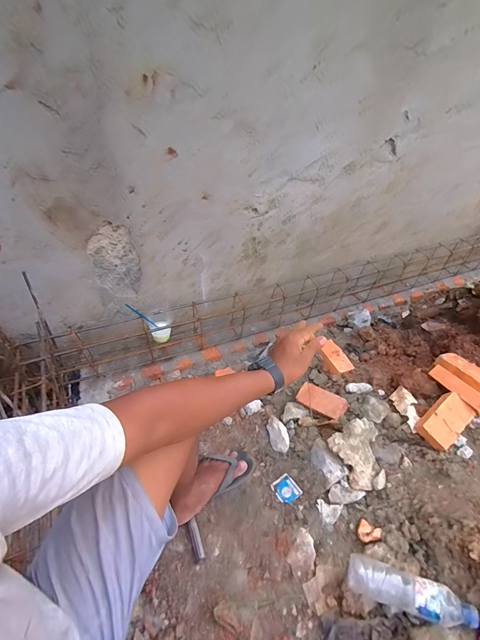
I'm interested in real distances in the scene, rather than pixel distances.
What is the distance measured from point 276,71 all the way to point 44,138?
62.6cm

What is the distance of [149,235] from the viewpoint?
100.7 centimetres

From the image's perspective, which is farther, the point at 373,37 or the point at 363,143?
the point at 363,143

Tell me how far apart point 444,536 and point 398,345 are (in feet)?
2.28

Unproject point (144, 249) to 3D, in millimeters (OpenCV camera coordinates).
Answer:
(-315, -232, 1039)

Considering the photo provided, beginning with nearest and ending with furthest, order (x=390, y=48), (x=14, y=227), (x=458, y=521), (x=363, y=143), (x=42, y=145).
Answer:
(x=458, y=521) → (x=42, y=145) → (x=14, y=227) → (x=390, y=48) → (x=363, y=143)

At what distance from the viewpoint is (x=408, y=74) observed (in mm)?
1031

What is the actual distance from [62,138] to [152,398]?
0.71 meters

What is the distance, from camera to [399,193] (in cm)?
139.8

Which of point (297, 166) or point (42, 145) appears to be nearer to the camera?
point (42, 145)

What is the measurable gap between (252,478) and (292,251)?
86.7 centimetres

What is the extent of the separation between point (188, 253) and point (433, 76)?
1.03 meters

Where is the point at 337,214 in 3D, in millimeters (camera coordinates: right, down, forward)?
(400, -430, 1296)

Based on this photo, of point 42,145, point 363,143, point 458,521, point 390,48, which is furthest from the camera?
point 363,143

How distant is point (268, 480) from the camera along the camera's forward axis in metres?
0.90

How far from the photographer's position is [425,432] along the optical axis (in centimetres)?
84.8

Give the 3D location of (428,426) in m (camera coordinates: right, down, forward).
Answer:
(0.505, 0.286, 0.848)

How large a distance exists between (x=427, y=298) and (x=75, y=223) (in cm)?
175.4

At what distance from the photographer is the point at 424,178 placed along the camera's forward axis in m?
1.40

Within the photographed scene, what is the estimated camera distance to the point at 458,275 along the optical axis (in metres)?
1.94

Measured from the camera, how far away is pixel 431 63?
3.412ft

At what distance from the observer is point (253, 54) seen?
2.670ft

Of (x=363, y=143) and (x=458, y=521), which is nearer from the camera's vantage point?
(x=458, y=521)
